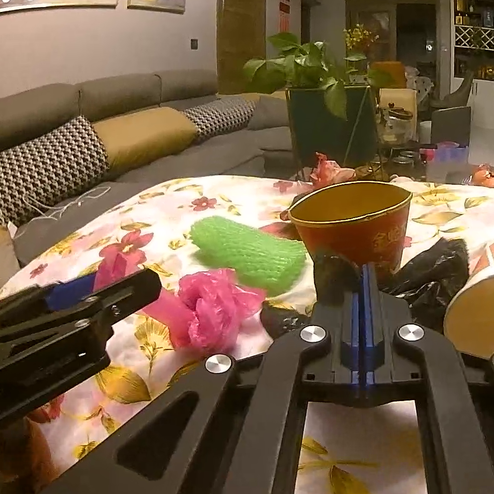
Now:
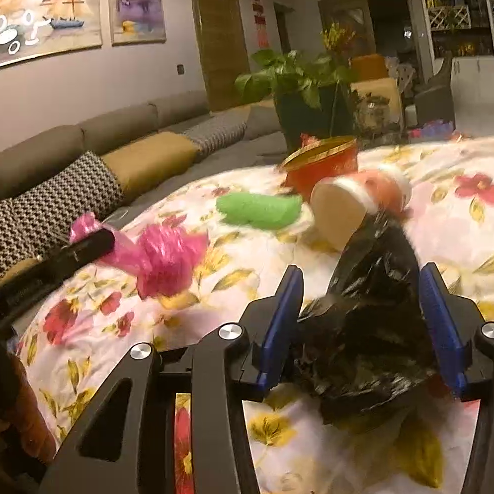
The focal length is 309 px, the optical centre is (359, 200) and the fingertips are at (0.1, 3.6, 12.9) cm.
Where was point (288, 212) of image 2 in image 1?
[285, 271]
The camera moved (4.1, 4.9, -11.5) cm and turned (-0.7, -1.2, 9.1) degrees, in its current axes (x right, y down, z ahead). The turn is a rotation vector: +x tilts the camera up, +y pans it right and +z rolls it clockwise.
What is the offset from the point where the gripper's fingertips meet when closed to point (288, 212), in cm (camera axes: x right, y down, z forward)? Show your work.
In image 1: (285, 271)
Lens distortion: small
With the camera's turn undone = (285, 271) rotated by (0.7, 1.2, -9.1) degrees = (304, 277)
Parallax in y = 277 − 212 = 65 px
Pixels from centre = 277 − 200 = 77 px
Depth = (focal length × move down − pixels from centre × move ahead) ÷ parallax = (309 × 4.9 − 77 × (-11.5)) ÷ 65 = (1514.1 − (-885.5)) ÷ 65 = 2399.6 ÷ 65 = 36.9 cm
Right of the camera ≈ -8.7 cm
Down from the camera ≈ 1.6 cm
Offset = (right, down, depth) − fingertips = (-8.7, 1.6, 36.9) − (0.1, 3.6, 12.9) = (-8.8, -2.0, 24.0) cm
Between the fingers? no
